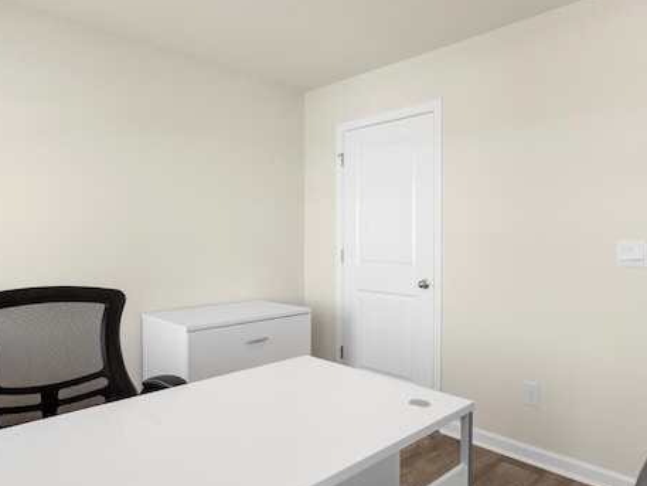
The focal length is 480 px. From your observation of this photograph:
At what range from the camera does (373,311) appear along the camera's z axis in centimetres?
337

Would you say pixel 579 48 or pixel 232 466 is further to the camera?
pixel 579 48

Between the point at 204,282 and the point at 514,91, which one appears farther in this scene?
the point at 204,282

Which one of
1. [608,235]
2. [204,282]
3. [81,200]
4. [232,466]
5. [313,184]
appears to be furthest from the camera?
[313,184]

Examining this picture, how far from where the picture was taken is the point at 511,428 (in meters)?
2.62

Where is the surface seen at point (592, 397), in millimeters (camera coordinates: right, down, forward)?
(1324, 759, 2321)

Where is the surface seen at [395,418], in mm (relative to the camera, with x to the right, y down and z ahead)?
(196, 475, 1286)

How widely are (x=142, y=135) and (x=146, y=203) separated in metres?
0.41

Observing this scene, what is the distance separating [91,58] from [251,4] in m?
0.99

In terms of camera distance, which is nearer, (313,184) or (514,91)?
(514,91)

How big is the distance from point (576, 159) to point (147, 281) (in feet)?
8.17

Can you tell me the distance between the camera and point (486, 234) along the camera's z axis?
8.90ft

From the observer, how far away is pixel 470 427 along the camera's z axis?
1391mm

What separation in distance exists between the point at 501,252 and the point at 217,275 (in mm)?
1838

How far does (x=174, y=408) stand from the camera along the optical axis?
1367mm

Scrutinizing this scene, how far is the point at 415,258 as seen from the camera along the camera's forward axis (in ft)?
10.1

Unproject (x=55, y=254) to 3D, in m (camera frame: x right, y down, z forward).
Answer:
(-1.43, 0.06, 2.57)

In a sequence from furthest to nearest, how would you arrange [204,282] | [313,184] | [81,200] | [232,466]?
1. [313,184]
2. [204,282]
3. [81,200]
4. [232,466]

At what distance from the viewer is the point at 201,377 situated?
8.55 ft

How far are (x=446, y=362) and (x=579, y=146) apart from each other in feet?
4.68

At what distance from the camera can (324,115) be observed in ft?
12.1

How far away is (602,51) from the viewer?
7.44 ft

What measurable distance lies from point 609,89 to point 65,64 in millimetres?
2787
